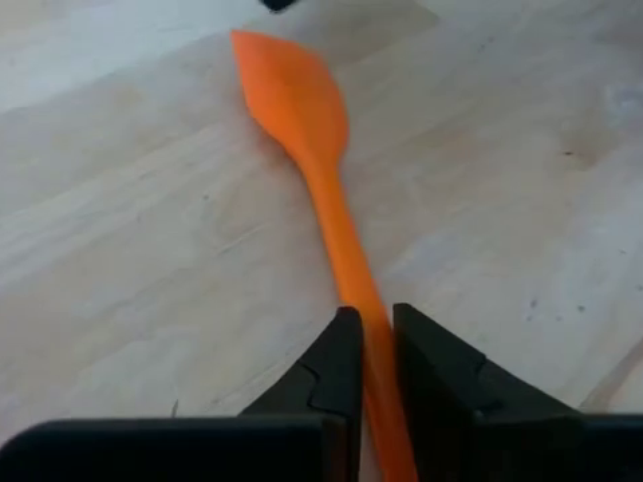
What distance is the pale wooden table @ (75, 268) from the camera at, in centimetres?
Looks like 10.7 cm.
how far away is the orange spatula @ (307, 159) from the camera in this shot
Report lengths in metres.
0.110 m, roughly.
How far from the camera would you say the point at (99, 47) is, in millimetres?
The point at (99, 47) sits about 143 mm away.
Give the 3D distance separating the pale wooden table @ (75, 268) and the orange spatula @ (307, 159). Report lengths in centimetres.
roughly 6.3 cm
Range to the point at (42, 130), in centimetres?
Estimated at 12.7 cm.
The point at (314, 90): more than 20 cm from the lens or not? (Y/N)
N
